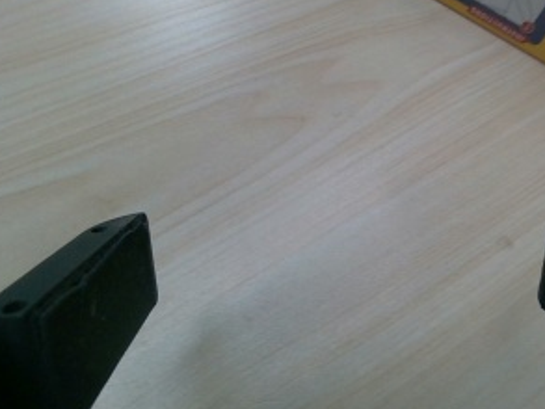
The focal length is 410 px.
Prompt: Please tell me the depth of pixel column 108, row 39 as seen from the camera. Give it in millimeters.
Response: 188 millimeters

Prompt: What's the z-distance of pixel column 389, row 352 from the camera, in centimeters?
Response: 13.3 centimeters

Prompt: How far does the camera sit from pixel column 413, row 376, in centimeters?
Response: 13.0 centimeters

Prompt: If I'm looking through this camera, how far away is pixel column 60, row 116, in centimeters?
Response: 17.0 centimeters

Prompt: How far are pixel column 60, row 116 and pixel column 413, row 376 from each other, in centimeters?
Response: 16.6 centimeters

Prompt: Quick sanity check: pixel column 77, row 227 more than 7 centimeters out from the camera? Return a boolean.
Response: True

